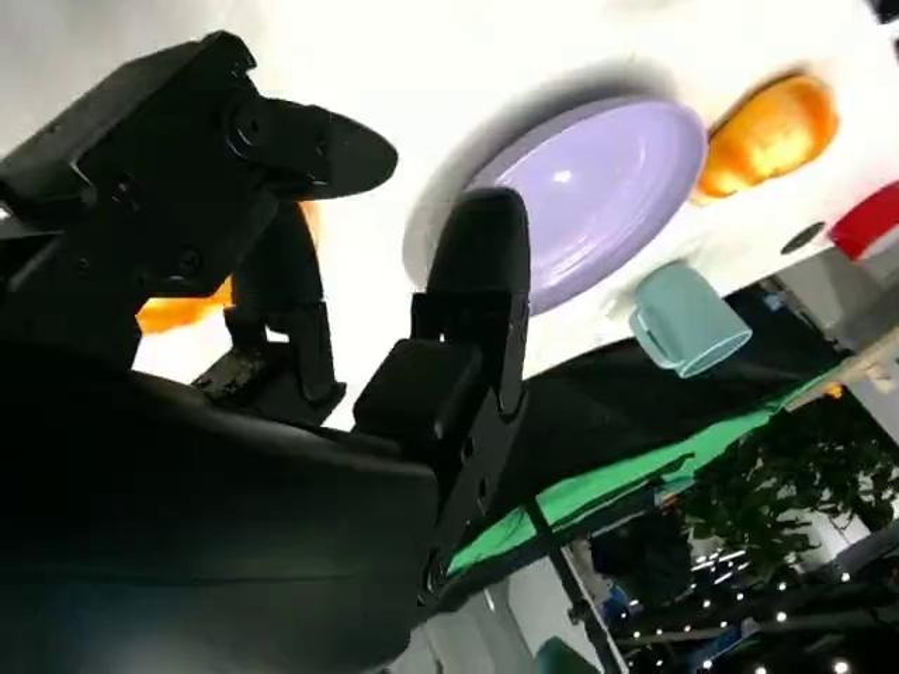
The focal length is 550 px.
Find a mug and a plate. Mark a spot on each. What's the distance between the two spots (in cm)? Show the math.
Mug: at (688, 330), depth: about 50.2 cm
Plate: at (604, 197), depth: about 37.0 cm
Gap in the image plane: about 14.4 cm
Depth gap = 50.2 - 37.0 = 13.2 cm
Straight-line distance = sqrt(gap in the image plane^2 + depth gap^2) = sqrt(14.4^2 + 13.2^2) = 19.5 cm
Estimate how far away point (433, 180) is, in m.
0.288
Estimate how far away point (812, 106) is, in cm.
33.8
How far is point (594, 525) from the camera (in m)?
1.403
